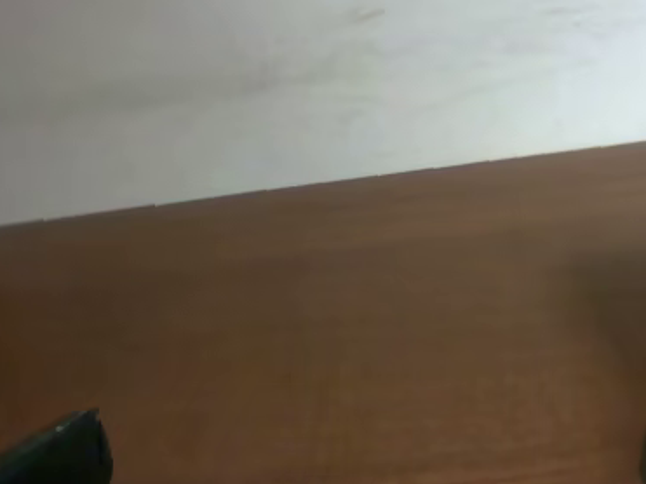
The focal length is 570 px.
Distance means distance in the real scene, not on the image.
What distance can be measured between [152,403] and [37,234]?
1.253 feet

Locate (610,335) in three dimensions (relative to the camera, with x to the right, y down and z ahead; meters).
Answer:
(0.183, 0.059, 0.343)

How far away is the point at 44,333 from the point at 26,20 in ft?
1.062

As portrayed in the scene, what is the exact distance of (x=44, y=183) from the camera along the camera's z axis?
68.9 cm

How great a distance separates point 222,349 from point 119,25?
14.30 inches

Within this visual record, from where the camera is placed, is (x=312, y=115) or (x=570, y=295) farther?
(x=312, y=115)

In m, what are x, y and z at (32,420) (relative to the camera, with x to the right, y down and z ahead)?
(-0.191, 0.118, 0.395)

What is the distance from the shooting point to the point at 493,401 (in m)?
0.319

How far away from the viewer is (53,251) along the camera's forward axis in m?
0.630

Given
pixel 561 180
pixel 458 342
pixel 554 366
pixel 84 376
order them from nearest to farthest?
pixel 554 366, pixel 458 342, pixel 84 376, pixel 561 180

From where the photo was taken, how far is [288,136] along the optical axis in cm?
62.4

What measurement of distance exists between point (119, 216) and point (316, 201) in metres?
0.237

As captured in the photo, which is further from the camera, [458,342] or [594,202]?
[594,202]

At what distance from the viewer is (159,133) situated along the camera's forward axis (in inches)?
25.17

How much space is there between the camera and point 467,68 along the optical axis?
0.564 meters

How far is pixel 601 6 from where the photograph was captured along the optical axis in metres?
0.517

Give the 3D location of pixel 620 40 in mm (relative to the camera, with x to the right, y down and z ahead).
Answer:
(295, -200, 530)

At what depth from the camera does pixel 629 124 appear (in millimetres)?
570

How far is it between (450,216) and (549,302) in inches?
6.14

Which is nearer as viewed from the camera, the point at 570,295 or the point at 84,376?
the point at 570,295

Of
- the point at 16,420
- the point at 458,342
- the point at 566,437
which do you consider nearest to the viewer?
the point at 566,437

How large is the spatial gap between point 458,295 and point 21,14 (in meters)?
0.514

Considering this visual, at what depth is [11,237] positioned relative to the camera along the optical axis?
68.9cm
